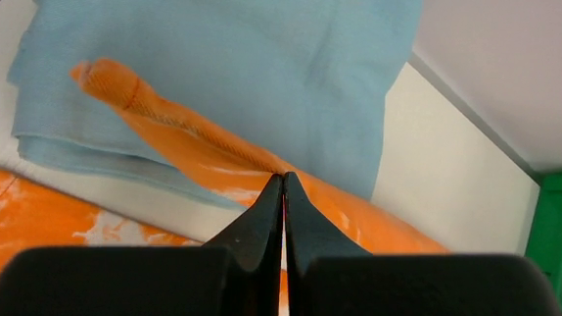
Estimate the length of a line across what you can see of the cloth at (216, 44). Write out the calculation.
Real size ≈ 32.9 cm
Endpoints: (38, 5), (392, 83)
Size in the image = √((392 - 38)² + (83 - 5)²) = 362 px
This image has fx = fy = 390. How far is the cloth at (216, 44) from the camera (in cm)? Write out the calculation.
Distance = focal length · real size / size in the image = 390 · 32.9 / 362 = 35.4 cm
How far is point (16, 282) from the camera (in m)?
0.03
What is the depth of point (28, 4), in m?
0.27
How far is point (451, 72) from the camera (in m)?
0.54
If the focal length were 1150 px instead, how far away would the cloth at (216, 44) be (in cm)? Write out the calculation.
Distance = focal length · real size / size in the image = 1150 · 32.9 / 362 = 104.5 cm
